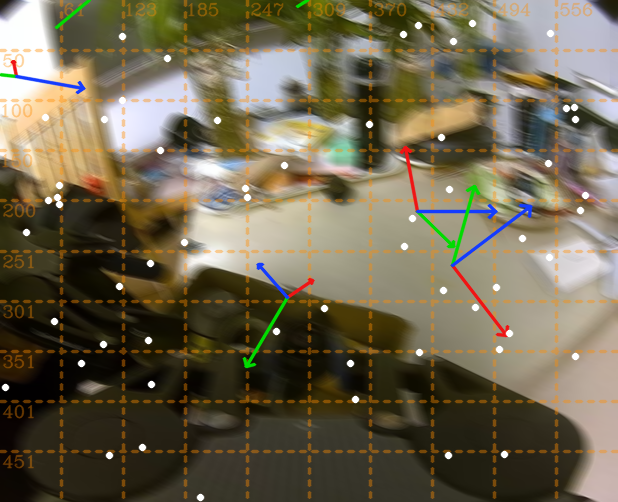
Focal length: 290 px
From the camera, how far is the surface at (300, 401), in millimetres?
Close to 260 mm.
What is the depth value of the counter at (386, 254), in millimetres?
The camera is 404 mm from the counter at (386, 254).
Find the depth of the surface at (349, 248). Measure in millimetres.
Estimated at 424 mm.
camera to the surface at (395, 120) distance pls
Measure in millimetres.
Roughly 693 mm from the viewpoint.
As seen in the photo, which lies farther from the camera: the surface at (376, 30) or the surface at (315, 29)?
The surface at (376, 30), I'd say.
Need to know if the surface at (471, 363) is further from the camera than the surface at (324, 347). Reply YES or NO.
YES
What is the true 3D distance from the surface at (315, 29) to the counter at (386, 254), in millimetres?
About 497 mm, straight-line.
